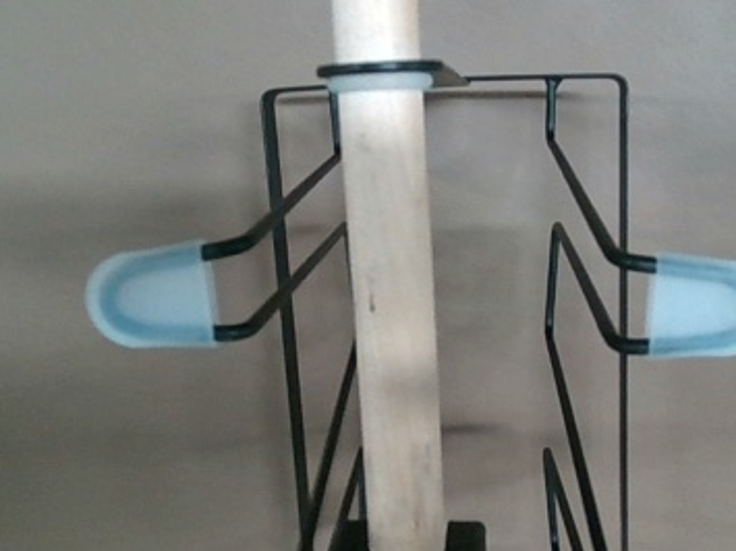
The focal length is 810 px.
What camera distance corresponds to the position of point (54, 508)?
0.369m

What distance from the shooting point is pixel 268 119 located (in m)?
0.329

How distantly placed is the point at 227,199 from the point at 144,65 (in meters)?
0.061

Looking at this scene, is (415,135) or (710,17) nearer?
(415,135)

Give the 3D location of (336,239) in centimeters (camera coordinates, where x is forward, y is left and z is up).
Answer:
(33.0, 1.2, 1.5)

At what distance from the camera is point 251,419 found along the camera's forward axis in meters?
0.358

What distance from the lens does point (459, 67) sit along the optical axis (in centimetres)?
32.3

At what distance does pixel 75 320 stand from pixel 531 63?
217 millimetres

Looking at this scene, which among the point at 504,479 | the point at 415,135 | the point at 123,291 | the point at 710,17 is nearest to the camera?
the point at 415,135

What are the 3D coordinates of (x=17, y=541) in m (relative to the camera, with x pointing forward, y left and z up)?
(0.373, 0.153, -0.117)

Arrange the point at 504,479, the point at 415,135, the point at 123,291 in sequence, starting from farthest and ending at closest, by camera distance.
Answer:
the point at 504,479, the point at 123,291, the point at 415,135

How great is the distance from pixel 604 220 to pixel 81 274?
21.9 centimetres

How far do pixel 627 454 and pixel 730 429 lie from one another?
50mm

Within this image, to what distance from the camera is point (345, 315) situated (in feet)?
1.135

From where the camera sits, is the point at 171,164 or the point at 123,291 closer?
the point at 123,291

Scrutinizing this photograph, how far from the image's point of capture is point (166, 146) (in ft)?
1.092

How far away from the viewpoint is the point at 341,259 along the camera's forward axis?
1.119 ft

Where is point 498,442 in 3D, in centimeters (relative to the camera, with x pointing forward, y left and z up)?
(35.8, -5.9, -7.5)

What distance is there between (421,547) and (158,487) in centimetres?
25.1

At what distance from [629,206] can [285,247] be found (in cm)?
14.7

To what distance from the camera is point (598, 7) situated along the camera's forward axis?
1.038ft

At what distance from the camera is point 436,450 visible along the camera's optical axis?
5.56 inches

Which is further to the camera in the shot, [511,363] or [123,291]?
[511,363]
